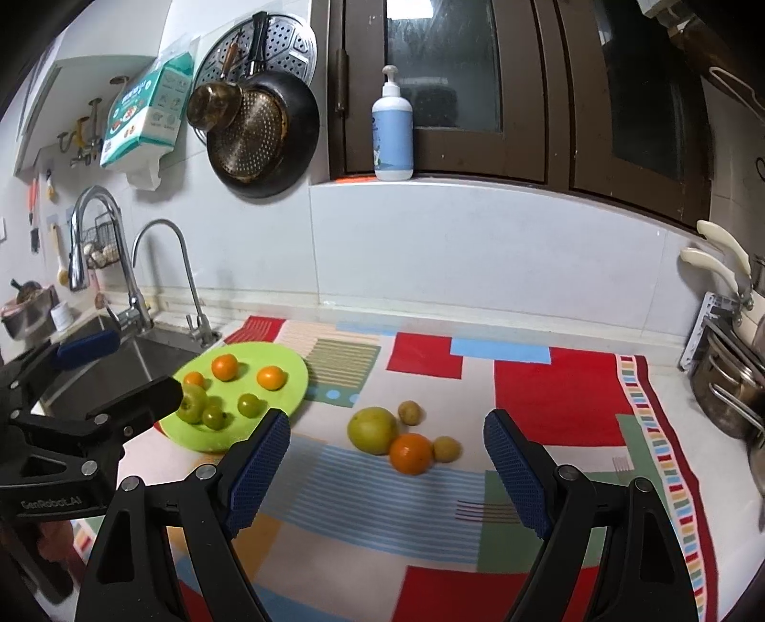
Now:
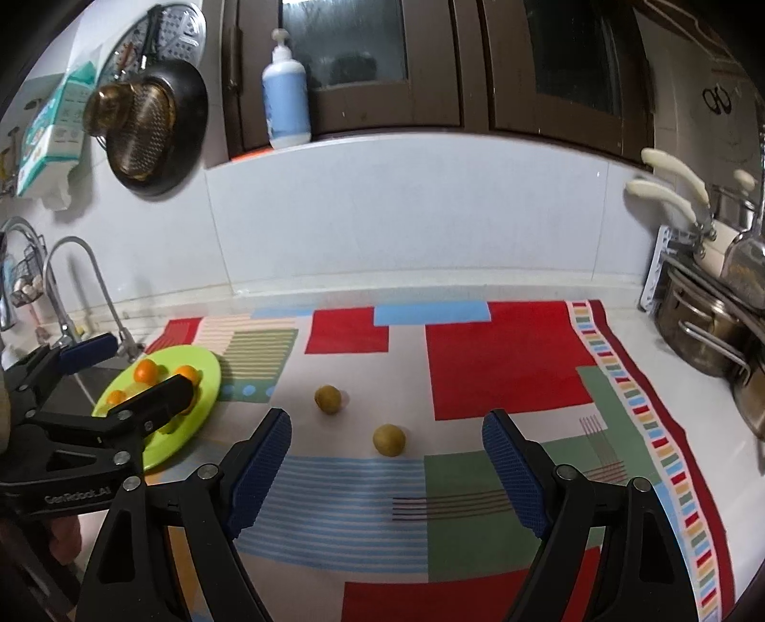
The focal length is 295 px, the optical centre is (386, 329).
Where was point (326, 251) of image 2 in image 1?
[416, 281]
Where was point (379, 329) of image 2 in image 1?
[454, 358]
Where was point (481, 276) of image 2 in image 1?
[547, 323]
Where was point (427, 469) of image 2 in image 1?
[486, 481]
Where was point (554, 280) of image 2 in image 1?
[608, 334]
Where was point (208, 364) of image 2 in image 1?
[293, 365]
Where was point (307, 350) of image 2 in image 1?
[389, 367]
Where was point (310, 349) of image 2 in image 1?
[391, 367]
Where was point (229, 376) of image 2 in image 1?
[313, 379]
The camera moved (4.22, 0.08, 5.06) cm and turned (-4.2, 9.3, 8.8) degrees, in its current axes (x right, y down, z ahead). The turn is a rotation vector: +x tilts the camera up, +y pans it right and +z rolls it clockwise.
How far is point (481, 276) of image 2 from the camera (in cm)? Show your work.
Same point in image 1: (547, 323)
Lens distortion: too large to triangulate
Estimated depth ≈ 40.3 cm
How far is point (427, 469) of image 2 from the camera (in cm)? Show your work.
Same point in image 1: (486, 481)
Lens distortion: too large to triangulate
Estimated depth ≈ 22.2 cm
